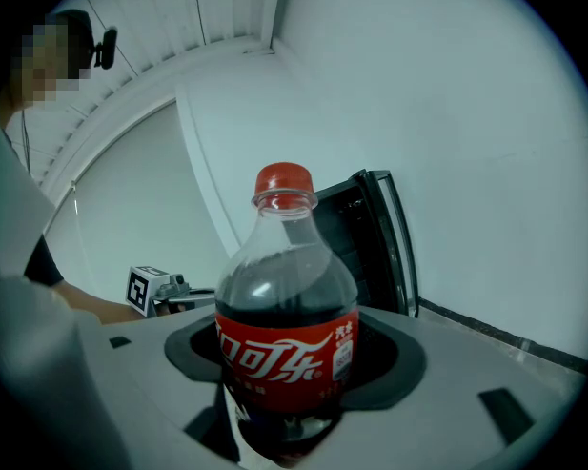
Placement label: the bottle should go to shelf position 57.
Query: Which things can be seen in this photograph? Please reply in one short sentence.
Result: A bottle of dark drink, a person, a cube with a black-and-white marker, a dark upright object and pale walls are in view.
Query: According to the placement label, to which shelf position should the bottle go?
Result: Shelf position 57.
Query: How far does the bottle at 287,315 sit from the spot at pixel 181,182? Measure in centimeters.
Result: Approximately 117.9 centimetres.
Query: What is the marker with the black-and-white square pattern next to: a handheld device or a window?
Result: A handheld device.
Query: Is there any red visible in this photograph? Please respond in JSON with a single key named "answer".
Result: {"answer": "yes"}
